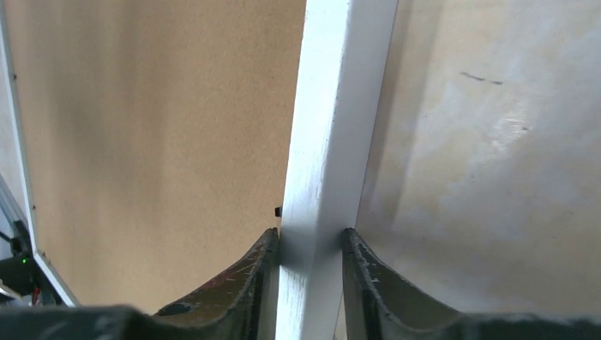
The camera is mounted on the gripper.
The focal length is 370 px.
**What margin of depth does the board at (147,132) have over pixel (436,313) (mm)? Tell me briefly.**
The board at (147,132) is farther by 193 millimeters.

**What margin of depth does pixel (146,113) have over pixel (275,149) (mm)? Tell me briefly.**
Pixel (146,113) is farther by 83 millimeters.

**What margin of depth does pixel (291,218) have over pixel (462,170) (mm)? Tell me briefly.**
Pixel (291,218) is farther by 26 millimeters.

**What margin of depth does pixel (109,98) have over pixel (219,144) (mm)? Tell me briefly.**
Pixel (109,98) is farther by 90 millimeters.

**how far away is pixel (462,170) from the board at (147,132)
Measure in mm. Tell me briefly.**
About 214 millimeters apart.

